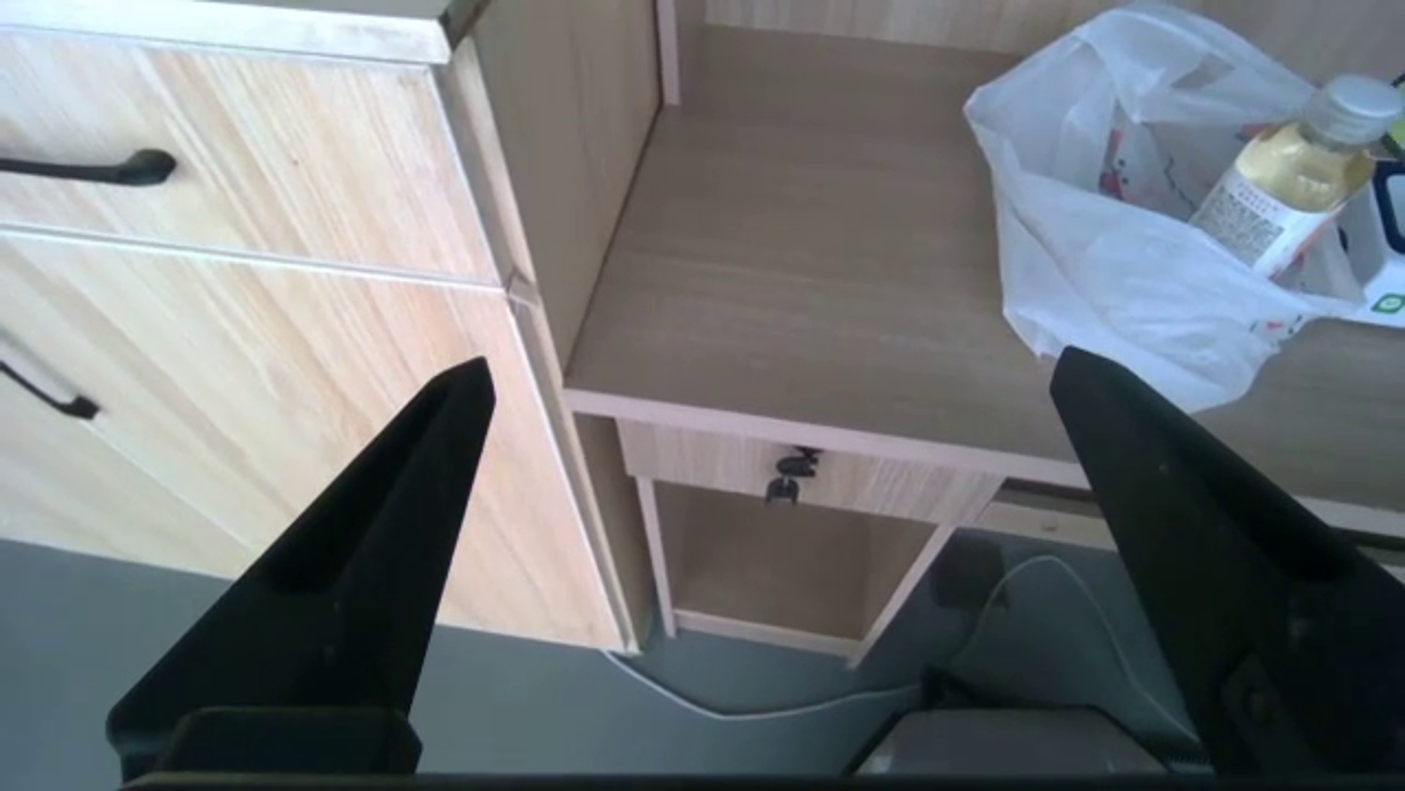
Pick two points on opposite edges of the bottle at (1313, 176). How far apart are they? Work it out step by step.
Real size ≈ 5.8 cm
Edge pixels: (1266, 130), (1342, 203)
Apparent size = √((1342 - 1266)² + (203 - 130)²) = 105 px
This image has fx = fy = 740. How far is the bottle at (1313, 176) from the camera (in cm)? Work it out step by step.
Distance from the camera = focal length · real size / apparent size = 740 · 5.8 / 105 = 40.9 cm
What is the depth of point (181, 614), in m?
1.098
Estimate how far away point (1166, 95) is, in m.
0.575
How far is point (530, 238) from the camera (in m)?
0.389
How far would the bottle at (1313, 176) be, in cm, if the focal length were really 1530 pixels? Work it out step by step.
Distance from the camera = focal length · real size / apparent size = 1530 · 5.8 / 105 = 84.5 cm
